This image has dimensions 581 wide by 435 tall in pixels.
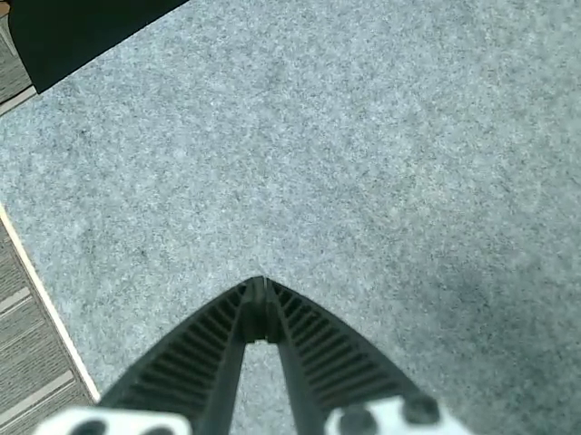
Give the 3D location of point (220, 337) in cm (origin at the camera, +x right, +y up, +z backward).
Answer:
(-1.8, -3.1, -10.7)

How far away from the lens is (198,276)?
29.6cm

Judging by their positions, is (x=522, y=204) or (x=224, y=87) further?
(x=224, y=87)

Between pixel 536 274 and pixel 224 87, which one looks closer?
pixel 536 274

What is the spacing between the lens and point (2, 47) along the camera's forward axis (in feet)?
3.784

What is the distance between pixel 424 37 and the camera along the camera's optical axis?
12.31 inches

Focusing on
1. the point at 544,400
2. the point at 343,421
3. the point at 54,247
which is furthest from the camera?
the point at 54,247

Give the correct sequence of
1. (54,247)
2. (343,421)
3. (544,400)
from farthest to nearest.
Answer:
1. (54,247)
2. (544,400)
3. (343,421)

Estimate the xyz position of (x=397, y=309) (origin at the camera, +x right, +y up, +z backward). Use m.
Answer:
(0.075, -0.063, -0.285)

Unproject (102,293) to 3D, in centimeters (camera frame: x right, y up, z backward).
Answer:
(-13.5, -5.5, -29.9)

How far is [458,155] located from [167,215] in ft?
0.714

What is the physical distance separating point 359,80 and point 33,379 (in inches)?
42.92

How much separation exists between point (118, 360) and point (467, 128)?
0.300 m

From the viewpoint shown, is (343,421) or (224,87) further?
(224,87)

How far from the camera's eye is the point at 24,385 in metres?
1.000

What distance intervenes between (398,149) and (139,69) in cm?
21.1

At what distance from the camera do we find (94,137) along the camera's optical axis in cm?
31.8

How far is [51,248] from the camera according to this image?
1.004ft

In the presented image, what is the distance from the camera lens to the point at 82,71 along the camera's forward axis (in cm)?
32.9

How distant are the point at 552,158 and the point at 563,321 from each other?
0.113 meters

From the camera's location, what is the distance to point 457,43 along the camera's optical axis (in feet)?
1.018

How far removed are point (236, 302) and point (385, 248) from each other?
7.37 inches

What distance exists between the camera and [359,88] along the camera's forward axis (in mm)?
309
